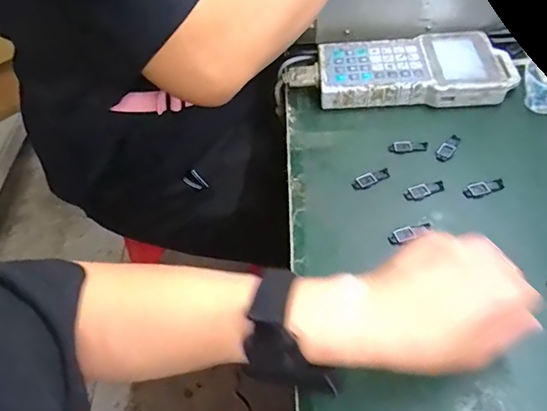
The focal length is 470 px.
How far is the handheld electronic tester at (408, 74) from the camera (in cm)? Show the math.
Opposite edges: (320, 79), (517, 69)
Actual span ≈ 23.7 cm
Span in pixels = √((517 - 320)² + (79 - 69)²) = 197 px
Distance from the camera = focal length · actual span / span in pixels = 470 · 23.7 / 197 = 56.5 cm
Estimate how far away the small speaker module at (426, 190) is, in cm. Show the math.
Opposite edges: (404, 196), (443, 185)
Actual span ≈ 4.0 cm
Span in pixels = √((443 - 404)² + (196 - 185)²) = 41 px
Distance from the camera = focal length · actual span / span in pixels = 470 · 4.0 / 41 = 45.9 cm
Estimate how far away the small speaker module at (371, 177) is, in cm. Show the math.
Opposite edges: (352, 186), (388, 171)
Actual span ≈ 3.9 cm
Span in pixels = √((388 - 352)² + (186 - 171)²) = 39 px
Distance from the camera = focal length · actual span / span in pixels = 470 · 3.9 / 39 = 47.0 cm
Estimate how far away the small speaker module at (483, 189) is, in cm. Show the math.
Opposite edges: (462, 192), (504, 185)
Actual span ≈ 4.1 cm
Span in pixels = √((504 - 462)² + (192 - 185)²) = 43 px
Distance from the camera = focal length · actual span / span in pixels = 470 · 4.1 / 43 = 44.8 cm
